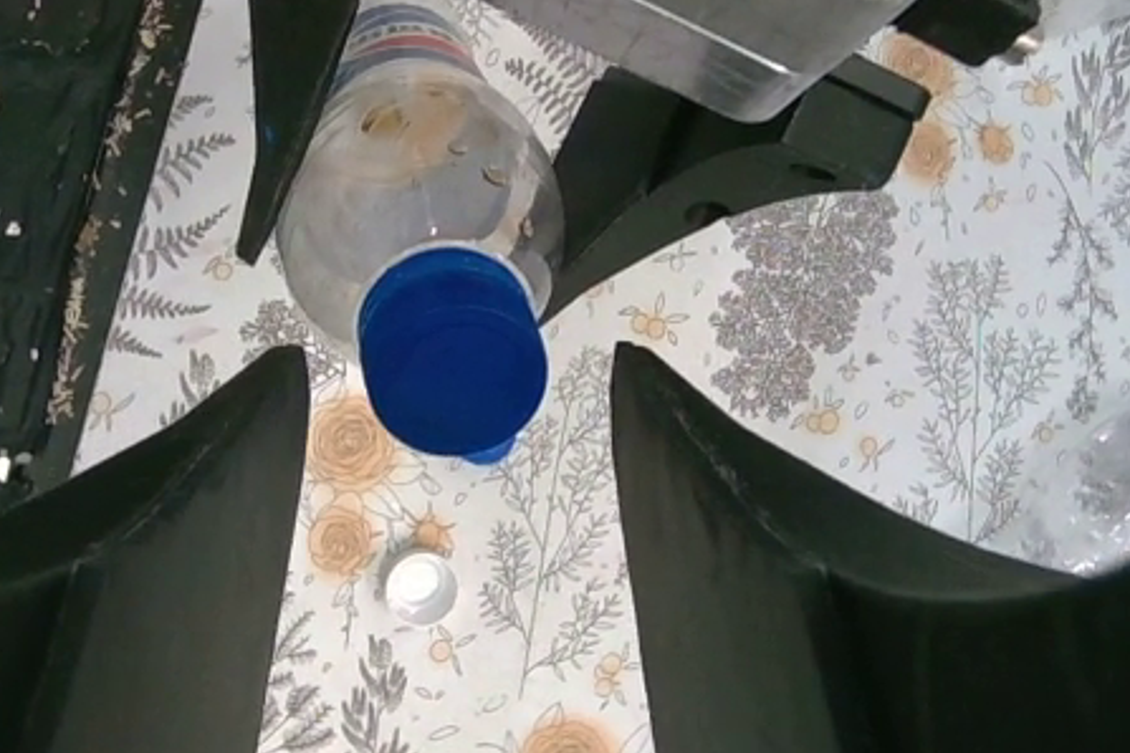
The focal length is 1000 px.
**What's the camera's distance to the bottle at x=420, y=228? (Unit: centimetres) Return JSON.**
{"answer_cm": 18.2}

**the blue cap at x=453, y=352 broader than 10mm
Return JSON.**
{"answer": true}

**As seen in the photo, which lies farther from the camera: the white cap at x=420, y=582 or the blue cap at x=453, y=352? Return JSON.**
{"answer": "white cap"}

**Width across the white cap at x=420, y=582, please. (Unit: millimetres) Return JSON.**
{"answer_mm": 30}

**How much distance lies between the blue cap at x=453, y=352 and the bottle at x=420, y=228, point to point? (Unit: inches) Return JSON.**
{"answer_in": 1.3}

